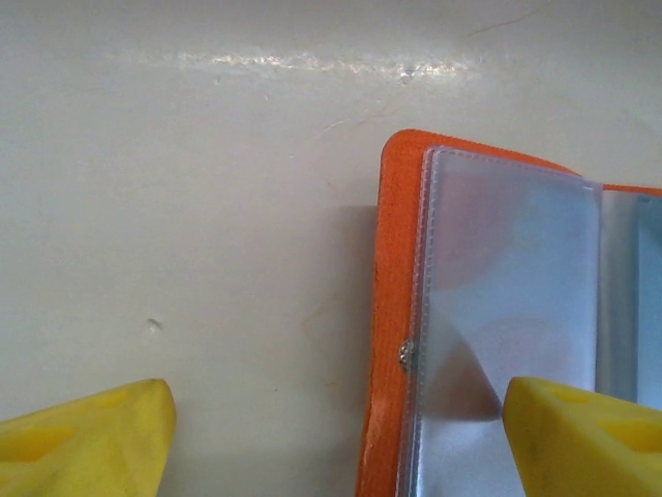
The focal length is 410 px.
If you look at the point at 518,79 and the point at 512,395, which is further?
the point at 518,79

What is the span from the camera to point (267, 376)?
10.8 centimetres

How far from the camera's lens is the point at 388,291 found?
0.088 m

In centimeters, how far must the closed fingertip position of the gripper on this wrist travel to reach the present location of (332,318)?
2.4

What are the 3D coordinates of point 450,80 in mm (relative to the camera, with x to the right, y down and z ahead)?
(36, -50, 122)

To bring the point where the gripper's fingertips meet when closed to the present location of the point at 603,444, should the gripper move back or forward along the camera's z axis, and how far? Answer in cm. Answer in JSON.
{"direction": "back", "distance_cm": 3.2}

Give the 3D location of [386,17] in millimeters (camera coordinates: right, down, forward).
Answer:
(16, -69, 120)

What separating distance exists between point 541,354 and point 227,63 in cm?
11.3

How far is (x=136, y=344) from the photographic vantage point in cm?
10.3

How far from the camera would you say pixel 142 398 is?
0.082 metres

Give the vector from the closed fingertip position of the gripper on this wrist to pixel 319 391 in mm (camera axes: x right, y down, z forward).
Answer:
(-5, 4, 16)

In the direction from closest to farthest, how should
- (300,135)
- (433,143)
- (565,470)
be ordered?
(565,470)
(433,143)
(300,135)

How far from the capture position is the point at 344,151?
115 mm

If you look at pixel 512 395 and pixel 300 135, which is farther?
pixel 300 135

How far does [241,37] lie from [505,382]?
0.114m

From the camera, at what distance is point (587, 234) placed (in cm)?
10.9

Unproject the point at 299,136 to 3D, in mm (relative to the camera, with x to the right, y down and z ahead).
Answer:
(-9, -31, 114)

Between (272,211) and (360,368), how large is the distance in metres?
0.049

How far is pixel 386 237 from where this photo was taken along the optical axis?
0.291 ft

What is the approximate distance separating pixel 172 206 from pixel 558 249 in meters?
0.101

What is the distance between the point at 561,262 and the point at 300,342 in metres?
0.071

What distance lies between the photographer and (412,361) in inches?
3.45

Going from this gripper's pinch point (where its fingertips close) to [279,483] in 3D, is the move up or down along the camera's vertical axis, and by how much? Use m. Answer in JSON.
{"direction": "down", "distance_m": 0.027}

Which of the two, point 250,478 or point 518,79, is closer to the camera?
point 250,478

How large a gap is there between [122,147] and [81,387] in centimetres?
6.2

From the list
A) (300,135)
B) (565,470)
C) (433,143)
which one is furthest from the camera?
(300,135)

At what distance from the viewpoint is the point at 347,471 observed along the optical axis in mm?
109
